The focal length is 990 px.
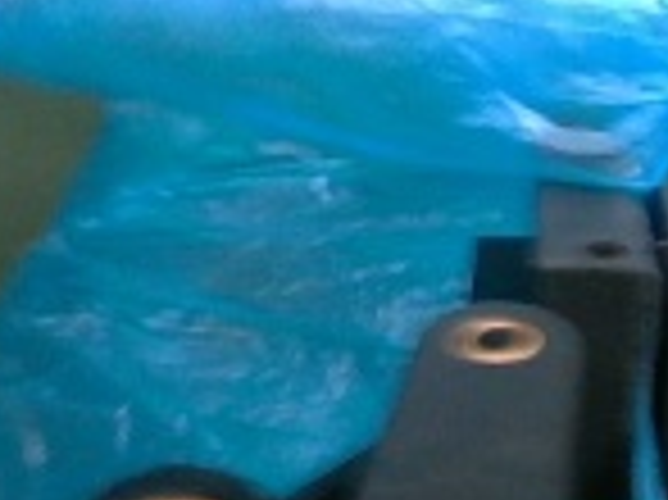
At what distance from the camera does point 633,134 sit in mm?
90

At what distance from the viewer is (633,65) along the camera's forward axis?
9.2 cm

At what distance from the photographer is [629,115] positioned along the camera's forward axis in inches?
3.58

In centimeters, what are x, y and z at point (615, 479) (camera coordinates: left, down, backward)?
(-2.2, 1.8, -7.8)

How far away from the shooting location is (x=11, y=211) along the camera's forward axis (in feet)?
0.878

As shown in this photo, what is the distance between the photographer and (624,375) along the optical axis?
76 mm

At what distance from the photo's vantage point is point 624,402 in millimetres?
76

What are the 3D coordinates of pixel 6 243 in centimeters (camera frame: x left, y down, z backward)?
(8.1, -0.3, -27.3)

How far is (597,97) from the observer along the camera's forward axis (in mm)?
91

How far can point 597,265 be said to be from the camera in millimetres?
75

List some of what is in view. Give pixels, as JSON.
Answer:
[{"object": "bag", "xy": [320, 38]}]
